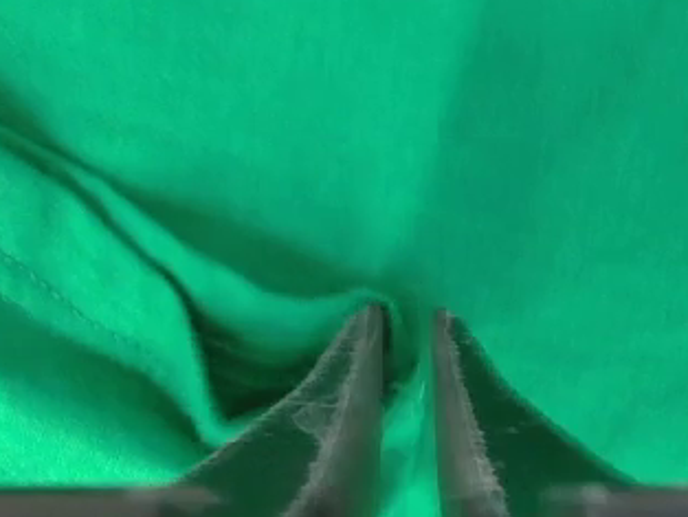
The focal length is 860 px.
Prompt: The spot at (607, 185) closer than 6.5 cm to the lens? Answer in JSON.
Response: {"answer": false}

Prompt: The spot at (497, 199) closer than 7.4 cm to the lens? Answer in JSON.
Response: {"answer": false}

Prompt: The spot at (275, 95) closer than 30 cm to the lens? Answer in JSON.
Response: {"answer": true}

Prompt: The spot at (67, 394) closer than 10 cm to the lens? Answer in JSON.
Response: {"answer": false}

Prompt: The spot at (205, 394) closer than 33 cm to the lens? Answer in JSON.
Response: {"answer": true}

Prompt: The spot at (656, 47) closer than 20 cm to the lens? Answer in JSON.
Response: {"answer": true}

